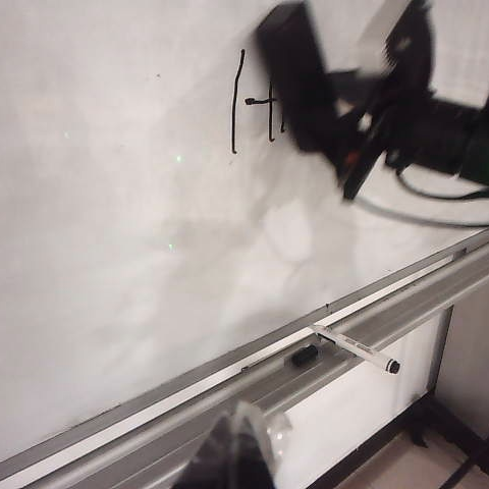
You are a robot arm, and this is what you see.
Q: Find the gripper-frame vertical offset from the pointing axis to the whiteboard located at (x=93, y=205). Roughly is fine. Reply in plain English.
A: You'd move 0.06 meters down.
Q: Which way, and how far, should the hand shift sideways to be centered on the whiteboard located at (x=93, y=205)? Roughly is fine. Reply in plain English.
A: Should be 0.13 meters left.
